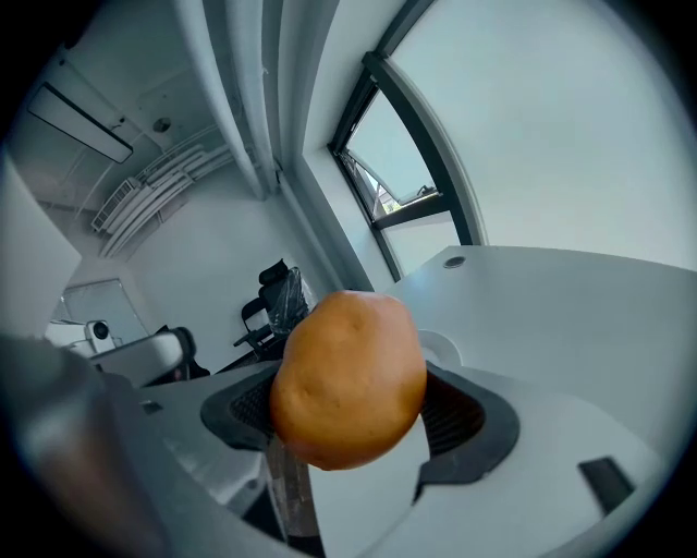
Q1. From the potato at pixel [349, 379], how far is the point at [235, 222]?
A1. About 105.4 inches.

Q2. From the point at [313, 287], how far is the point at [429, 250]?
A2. About 70.0 inches.

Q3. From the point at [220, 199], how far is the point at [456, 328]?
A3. About 114.2 inches.

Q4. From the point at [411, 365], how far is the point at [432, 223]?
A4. About 43.8 inches.

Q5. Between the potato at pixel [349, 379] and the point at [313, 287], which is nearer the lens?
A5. The potato at pixel [349, 379].

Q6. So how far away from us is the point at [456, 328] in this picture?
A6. About 9.3 inches.

